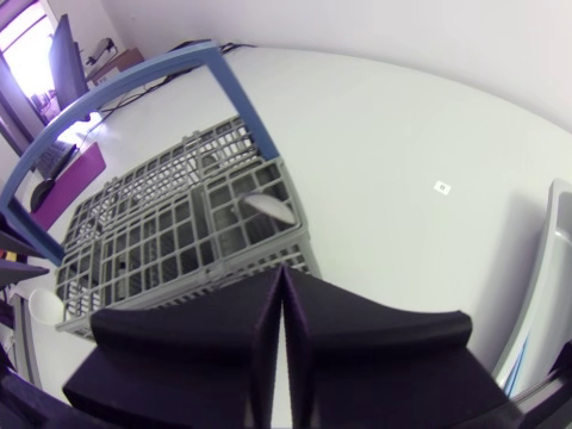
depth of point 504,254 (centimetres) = 20.2
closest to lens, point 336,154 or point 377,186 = point 377,186
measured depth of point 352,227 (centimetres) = 27.4
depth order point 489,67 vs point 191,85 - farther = point 191,85
